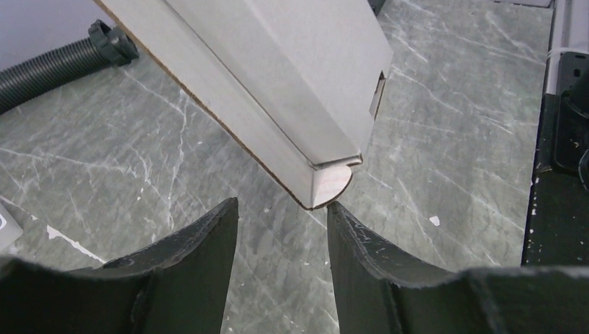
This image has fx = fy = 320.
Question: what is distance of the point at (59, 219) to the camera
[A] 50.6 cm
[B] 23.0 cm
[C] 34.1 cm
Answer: C

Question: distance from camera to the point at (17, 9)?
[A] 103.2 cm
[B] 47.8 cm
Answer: B

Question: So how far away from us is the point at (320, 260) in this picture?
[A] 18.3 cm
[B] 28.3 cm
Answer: B

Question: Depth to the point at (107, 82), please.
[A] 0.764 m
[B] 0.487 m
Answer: B

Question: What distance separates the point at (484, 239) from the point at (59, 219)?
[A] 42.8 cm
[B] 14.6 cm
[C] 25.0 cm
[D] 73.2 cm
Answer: A

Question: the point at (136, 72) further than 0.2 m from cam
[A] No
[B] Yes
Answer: B

